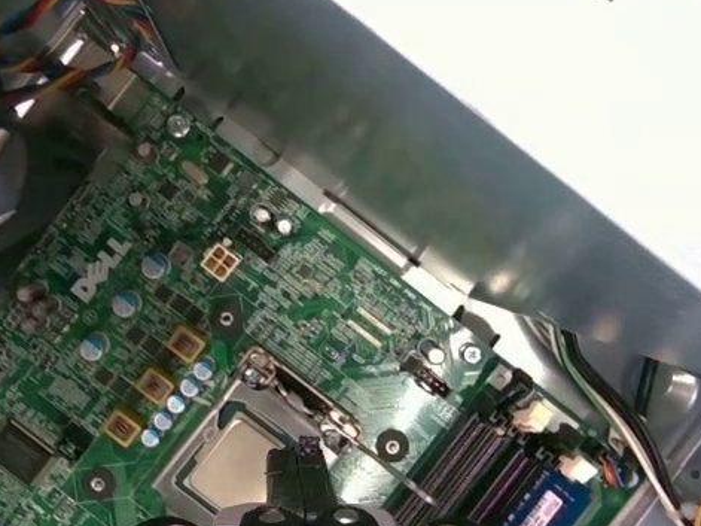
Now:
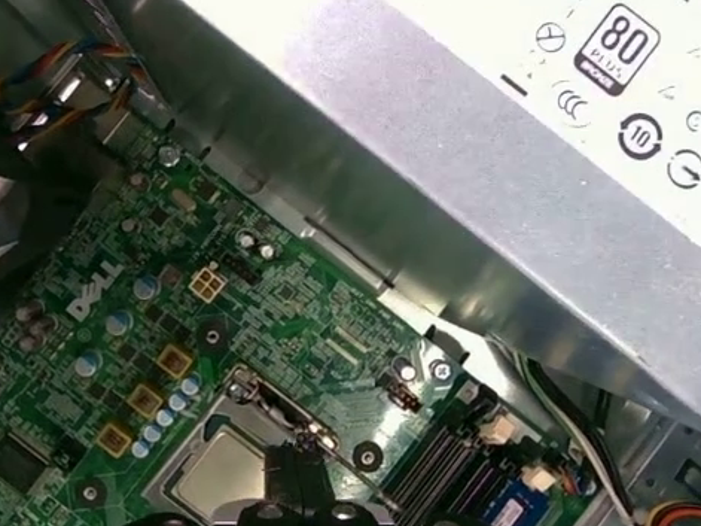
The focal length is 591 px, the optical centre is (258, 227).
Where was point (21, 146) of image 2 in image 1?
[18, 107]
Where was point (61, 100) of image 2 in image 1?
[62, 62]
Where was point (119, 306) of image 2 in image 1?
[127, 286]
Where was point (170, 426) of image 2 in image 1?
[182, 414]
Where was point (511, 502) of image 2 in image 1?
[548, 495]
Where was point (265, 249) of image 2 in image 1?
[282, 224]
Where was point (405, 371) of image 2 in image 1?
[433, 354]
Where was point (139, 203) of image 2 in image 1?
[147, 176]
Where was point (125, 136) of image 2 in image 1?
[132, 104]
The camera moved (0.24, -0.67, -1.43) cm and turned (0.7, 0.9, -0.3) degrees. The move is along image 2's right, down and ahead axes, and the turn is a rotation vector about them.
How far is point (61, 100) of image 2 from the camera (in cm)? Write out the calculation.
Match in image 1: (62, 62)
Lens distortion: small
Corrected for the turn = (62, 62) rotated by (-0.7, -0.9, 0.3) degrees = (53, 68)
Disparity in y = 68 - 100 = -32 px
Pixels from centre = 68 - 227 = -159 px
Depth = (focal length × move down - pixels from centre × move ahead) / disparity = (591 × (-0.67) - (-159) × (-1.43)) / (-32) = (-395.97 - 227.37) / (-32) = -623.34 / (-32) = 19.5 cm
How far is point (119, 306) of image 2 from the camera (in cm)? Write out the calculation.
Match in image 1: (127, 286)
Lens distortion: small
Corrected for the turn = (127, 286) rotated by (-0.7, -0.9, 0.3) degrees = (117, 293)
Disparity in y = 293 - 306 = -13 px
Pixels from centre = 293 - 227 = 66 px
Depth = (focal length × move down - pixels from centre × move ahead) / disparity = (591 × (-0.67) - 66 × (-1.43)) / (-13) = (-395.97 - (-94.38)) / (-13) = -301.59 / (-13) = 23.2 cm
